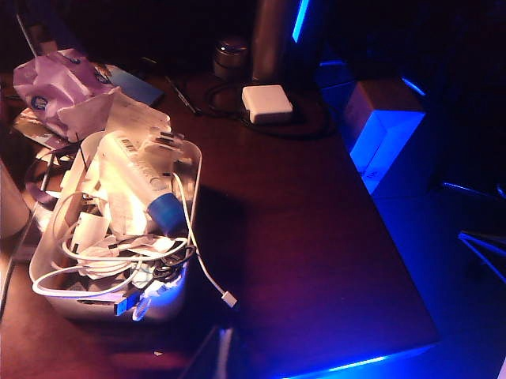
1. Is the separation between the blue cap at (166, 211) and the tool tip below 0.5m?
yes
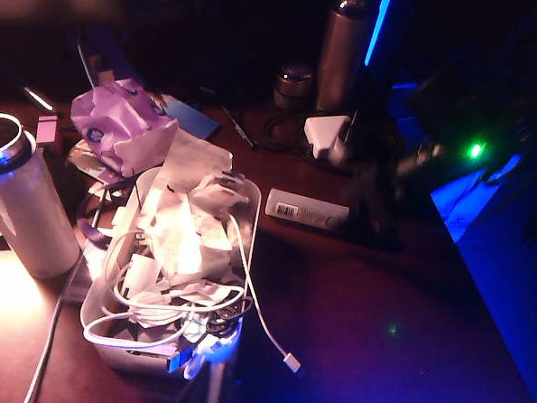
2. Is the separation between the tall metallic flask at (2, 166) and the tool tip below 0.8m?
yes
